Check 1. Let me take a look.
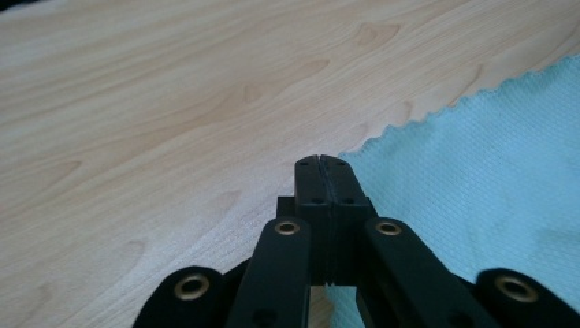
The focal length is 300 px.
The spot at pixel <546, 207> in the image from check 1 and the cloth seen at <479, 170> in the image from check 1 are four centimetres apart.
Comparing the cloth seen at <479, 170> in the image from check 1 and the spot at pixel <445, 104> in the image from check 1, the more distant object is the spot at pixel <445, 104> in the image from check 1.
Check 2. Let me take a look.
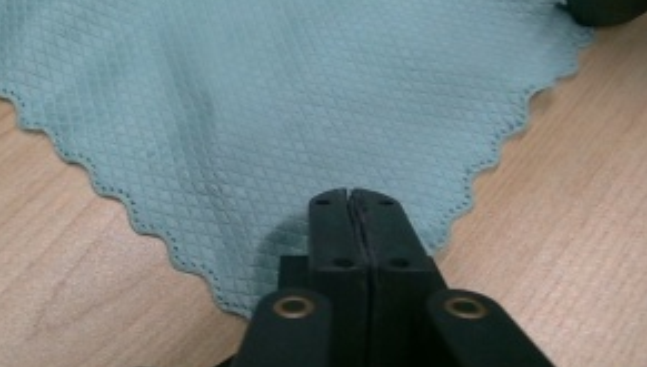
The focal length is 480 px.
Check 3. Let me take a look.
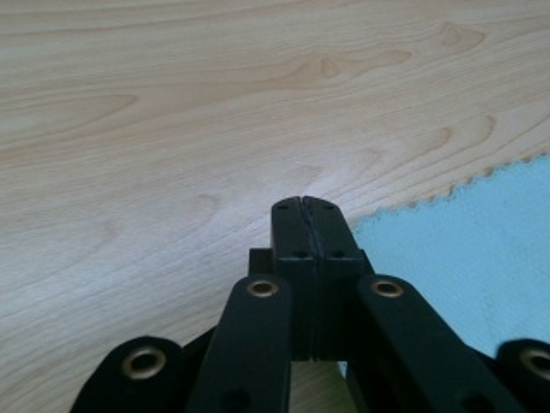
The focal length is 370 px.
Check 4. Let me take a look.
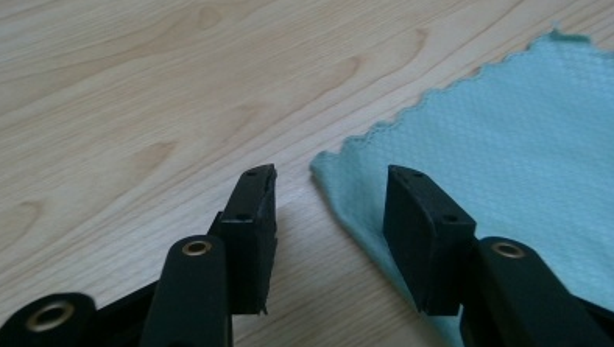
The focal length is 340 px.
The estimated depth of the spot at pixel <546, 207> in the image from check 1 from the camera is fifteen centimetres.
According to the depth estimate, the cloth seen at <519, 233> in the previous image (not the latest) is eighteen centimetres from the camera.
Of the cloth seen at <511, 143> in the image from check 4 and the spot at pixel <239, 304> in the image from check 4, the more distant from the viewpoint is the cloth seen at <511, 143> in the image from check 4.
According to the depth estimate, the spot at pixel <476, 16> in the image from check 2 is fifteen centimetres from the camera.
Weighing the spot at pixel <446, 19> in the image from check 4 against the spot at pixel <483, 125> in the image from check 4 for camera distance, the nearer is the spot at pixel <483, 125> in the image from check 4.
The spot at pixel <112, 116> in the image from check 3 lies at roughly seventeen centimetres from the camera.
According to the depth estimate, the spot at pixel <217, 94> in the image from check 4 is fourteen centimetres from the camera.
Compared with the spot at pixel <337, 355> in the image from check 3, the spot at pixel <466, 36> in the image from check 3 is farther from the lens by seventeen centimetres.
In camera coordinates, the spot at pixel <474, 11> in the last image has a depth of fifteen centimetres.
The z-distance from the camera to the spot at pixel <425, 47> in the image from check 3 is twenty-four centimetres.
